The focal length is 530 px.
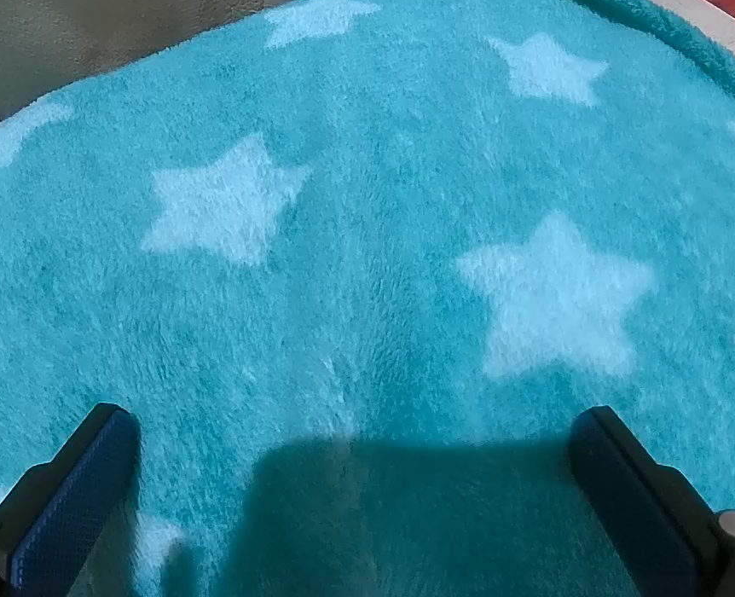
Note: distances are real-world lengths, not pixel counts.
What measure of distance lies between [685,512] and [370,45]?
187 millimetres

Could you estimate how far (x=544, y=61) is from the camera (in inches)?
7.06

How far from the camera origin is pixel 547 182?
147mm

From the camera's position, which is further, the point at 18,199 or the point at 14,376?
the point at 18,199

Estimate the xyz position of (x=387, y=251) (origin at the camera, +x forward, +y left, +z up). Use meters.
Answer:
(0.136, -0.005, 0.012)

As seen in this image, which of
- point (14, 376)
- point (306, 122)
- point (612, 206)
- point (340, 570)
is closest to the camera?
point (340, 570)

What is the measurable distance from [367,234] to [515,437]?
6.5 cm

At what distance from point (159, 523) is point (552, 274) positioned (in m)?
0.11

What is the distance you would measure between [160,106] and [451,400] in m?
0.15

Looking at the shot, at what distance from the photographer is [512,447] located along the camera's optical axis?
0.11 m

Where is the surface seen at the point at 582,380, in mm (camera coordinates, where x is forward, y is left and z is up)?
(115, -50, -20)

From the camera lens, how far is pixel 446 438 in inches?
4.33

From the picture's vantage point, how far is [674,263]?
5.11 inches

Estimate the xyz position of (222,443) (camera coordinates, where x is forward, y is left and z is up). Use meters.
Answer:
(0.110, 0.031, -0.032)

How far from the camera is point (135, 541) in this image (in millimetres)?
97

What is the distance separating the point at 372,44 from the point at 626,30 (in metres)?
0.12

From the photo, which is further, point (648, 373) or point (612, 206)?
point (612, 206)

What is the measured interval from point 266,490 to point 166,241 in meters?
0.07

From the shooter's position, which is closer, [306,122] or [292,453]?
[292,453]

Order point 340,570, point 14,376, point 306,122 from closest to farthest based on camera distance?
point 340,570 < point 14,376 < point 306,122

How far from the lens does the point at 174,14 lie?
0.721 ft

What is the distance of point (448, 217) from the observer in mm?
141

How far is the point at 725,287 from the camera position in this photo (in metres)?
0.12
